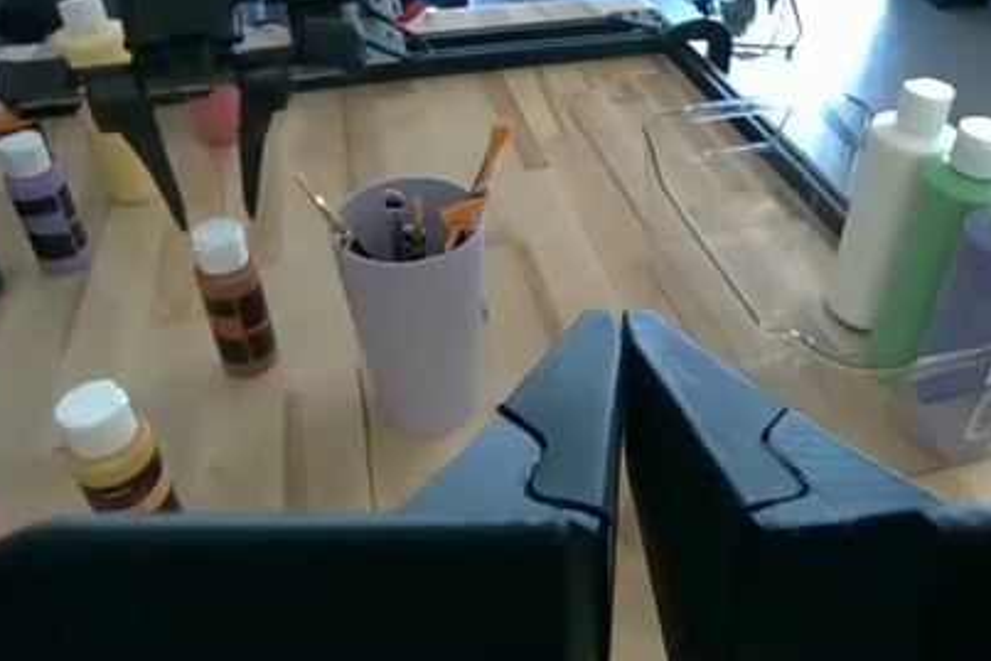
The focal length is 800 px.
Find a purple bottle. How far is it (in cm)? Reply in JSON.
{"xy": [35, 180], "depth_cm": 51.1}
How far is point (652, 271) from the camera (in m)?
0.568
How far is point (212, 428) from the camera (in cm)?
44.6
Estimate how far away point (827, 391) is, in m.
0.476
